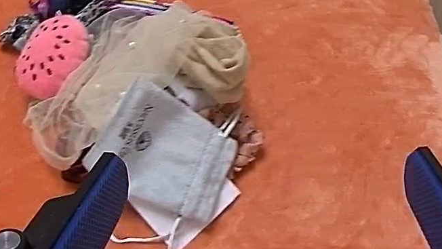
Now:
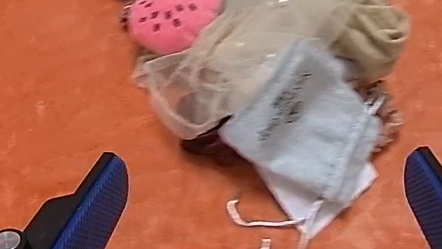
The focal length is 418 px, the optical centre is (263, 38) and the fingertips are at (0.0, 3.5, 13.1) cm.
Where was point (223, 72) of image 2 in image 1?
[86, 111]
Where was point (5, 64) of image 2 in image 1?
out of view
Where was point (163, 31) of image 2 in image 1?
[39, 80]
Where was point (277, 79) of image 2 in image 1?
[121, 113]
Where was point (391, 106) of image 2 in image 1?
[250, 127]
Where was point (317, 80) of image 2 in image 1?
[161, 111]
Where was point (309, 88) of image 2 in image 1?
[153, 119]
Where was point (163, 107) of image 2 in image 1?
[42, 145]
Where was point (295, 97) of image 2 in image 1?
[140, 128]
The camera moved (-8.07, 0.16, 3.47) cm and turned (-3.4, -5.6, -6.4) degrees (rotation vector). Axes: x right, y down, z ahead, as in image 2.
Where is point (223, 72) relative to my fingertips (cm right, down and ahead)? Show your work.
Same point in image 1: (86, 111)
Lens distortion: too large to triangulate
Estimated depth ≈ 25.3 cm
Right of the camera = (x − centre x) × depth / focal length = (223 − 263) × 25.3 / 418 = -2.4 cm
Down from the camera = (y − centre y) × depth / focal length = (72 − 38) × 25.3 / 418 = 2.1 cm
From the fingertips = (right, down, depth) − fingertips = (-2.4, 2.1, 25.3) − (0.0, 3.5, 13.1) = (-2.4, -1.4, 12.2) cm
Between the fingers? no
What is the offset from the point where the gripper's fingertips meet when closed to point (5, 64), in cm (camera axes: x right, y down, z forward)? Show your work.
Same point in image 1: out of view, so can't triangulate
Estimated depth ≈ 28.1 cm
Right of the camera ≈ -20.1 cm
Down from the camera ≈ 2.0 cm
From the fingertips = (right, down, depth) − fingertips = (-20.1, 2.0, 28.1) − (0.0, 3.5, 13.1) = (-20.1, -1.5, 15.0) cm
Between the fingers? no
